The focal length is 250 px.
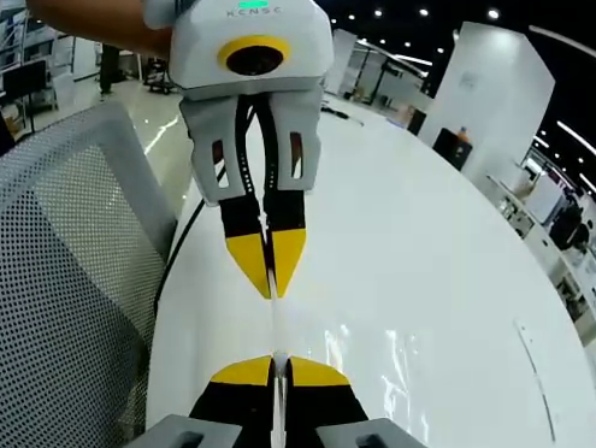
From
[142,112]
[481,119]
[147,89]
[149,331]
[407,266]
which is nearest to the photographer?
[149,331]

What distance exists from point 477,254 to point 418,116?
3.093 meters

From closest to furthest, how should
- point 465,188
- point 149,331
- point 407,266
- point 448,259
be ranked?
point 149,331 → point 407,266 → point 448,259 → point 465,188

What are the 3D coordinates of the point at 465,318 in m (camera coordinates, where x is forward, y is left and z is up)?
(0.309, -0.259, -0.139)

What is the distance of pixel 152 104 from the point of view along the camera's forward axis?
9.217 feet

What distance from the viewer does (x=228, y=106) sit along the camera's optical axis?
5.35 inches

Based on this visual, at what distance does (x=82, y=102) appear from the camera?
215.8 centimetres

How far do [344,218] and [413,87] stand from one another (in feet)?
17.325

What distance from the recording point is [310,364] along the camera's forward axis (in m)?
0.102

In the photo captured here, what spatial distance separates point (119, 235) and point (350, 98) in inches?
239.55

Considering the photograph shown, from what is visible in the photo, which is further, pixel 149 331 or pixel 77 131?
pixel 149 331

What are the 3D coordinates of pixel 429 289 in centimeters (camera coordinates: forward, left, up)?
(33.3, -19.6, -9.4)

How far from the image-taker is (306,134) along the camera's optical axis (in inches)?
5.83

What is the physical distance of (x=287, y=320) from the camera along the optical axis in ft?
0.751

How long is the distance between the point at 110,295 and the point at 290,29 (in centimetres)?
22.6

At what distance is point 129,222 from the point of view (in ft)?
0.721

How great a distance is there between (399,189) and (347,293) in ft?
1.319

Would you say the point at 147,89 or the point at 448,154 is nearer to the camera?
the point at 448,154

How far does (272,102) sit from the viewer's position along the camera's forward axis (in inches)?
5.54

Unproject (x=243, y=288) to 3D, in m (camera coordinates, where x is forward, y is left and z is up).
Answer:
(0.243, 0.053, -0.064)

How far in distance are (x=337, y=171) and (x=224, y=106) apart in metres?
0.431

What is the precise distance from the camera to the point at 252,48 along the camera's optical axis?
83 millimetres

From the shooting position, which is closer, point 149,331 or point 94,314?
point 94,314
